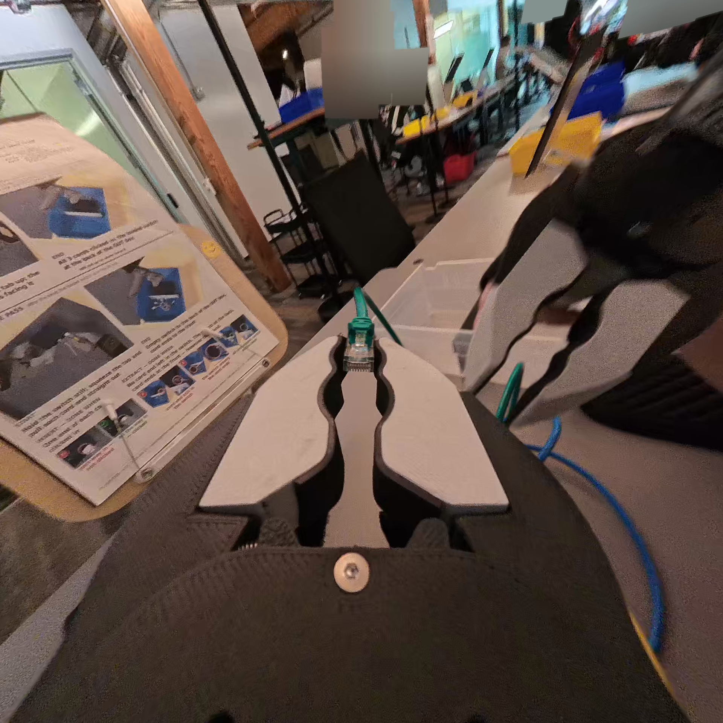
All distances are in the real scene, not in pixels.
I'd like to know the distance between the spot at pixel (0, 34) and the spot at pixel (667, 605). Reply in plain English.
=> Measured point to point, the spot at pixel (0, 34) and the spot at pixel (667, 605) are 4707 millimeters apart.
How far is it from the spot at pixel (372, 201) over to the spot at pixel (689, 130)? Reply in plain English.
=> The vector from the spot at pixel (372, 201) to the spot at pixel (689, 130) has a length of 1153 millimeters.
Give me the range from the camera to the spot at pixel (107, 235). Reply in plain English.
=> The spot at pixel (107, 235) is at a depth of 363 millimeters.
